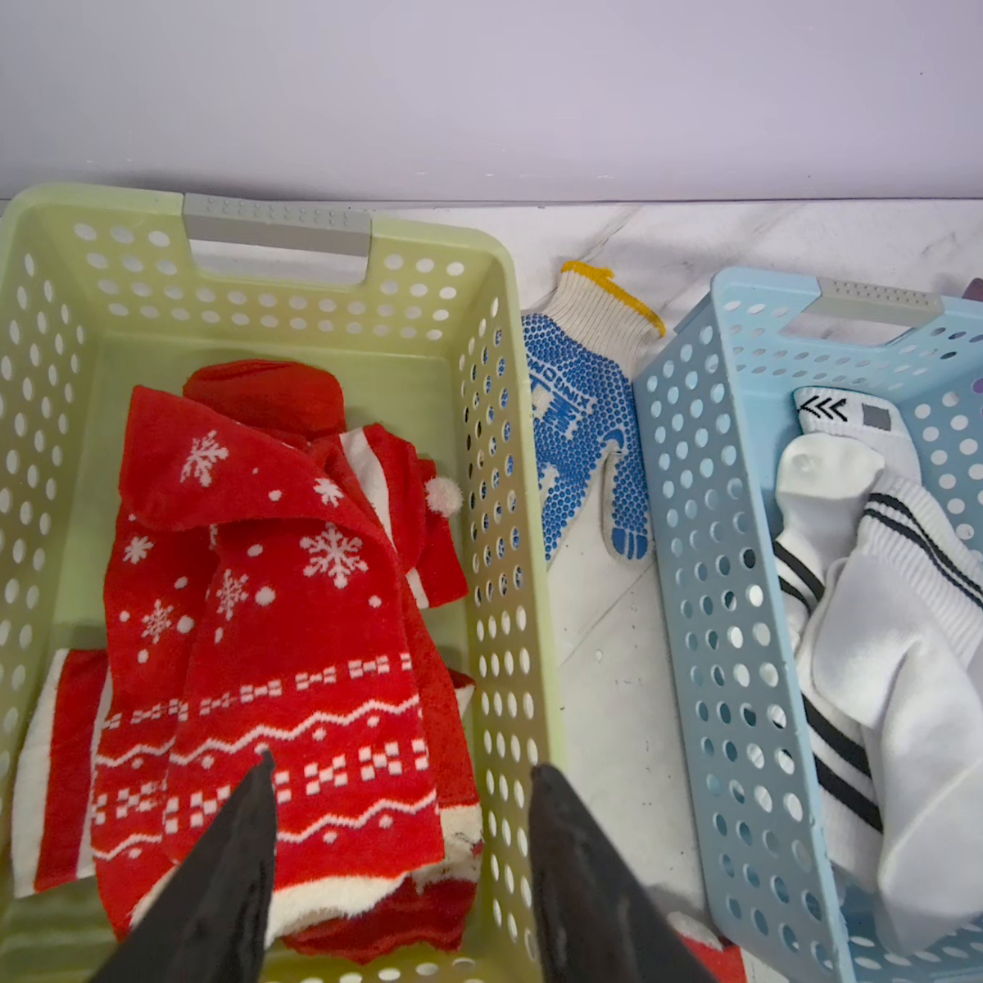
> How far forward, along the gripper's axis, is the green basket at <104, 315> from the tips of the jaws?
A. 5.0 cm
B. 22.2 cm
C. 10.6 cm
B.
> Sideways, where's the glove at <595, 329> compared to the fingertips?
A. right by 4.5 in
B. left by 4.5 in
A.
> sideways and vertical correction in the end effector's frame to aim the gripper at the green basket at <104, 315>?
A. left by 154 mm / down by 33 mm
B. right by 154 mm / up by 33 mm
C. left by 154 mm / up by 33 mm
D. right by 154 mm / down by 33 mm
C.
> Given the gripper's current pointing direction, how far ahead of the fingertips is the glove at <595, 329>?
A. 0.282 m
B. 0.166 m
A.
